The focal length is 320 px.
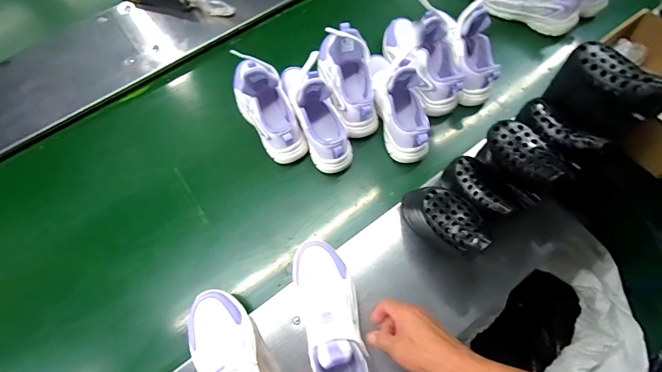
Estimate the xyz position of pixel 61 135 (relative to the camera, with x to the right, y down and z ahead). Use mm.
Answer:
(-560, -105, 669)

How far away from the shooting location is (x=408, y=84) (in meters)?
0.616

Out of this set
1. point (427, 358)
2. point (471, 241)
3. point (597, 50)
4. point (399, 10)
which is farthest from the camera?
point (399, 10)

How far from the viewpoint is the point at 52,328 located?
25.48 inches

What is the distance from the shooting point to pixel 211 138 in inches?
27.33

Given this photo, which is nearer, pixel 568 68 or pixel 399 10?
pixel 568 68

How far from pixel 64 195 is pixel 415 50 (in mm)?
785

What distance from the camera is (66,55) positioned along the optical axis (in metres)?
0.723

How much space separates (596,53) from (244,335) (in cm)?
70.6

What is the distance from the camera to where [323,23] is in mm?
792

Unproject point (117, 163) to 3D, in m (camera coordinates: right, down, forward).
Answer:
(-0.448, -0.048, 0.674)

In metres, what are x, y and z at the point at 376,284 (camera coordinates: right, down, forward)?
(0.080, 0.174, 0.570)

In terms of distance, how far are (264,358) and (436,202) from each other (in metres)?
0.388

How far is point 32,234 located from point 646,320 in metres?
1.947

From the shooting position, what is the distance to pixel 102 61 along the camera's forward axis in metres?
0.732

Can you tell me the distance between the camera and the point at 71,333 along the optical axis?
0.663m

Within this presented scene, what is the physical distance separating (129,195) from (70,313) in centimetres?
26.8

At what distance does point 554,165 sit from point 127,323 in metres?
0.859

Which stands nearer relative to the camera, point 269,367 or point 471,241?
point 471,241

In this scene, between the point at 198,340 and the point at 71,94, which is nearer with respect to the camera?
the point at 198,340

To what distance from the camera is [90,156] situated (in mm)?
674

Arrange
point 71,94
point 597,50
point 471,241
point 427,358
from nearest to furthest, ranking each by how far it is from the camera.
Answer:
point 427,358 → point 471,241 → point 597,50 → point 71,94

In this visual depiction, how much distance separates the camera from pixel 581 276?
817 millimetres
